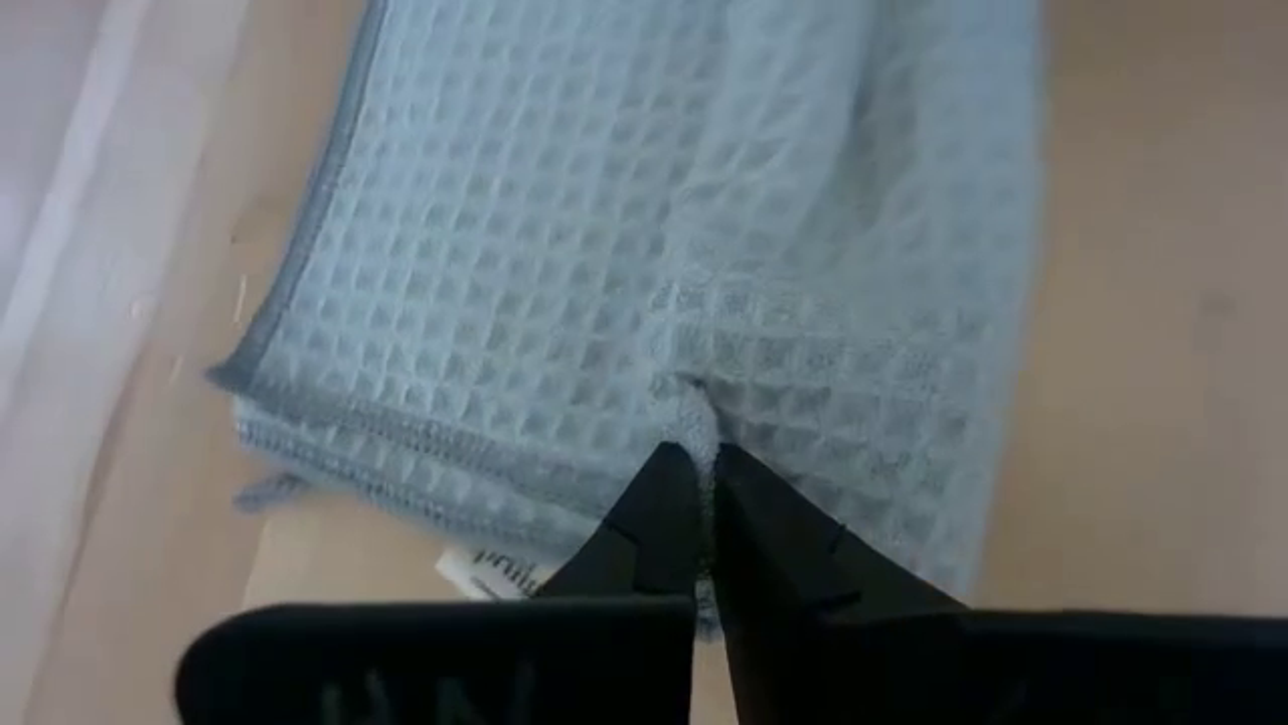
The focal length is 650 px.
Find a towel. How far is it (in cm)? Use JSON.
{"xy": [665, 282], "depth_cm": 12.8}
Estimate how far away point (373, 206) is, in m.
0.150
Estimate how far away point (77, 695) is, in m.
0.147
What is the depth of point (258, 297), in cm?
15.3
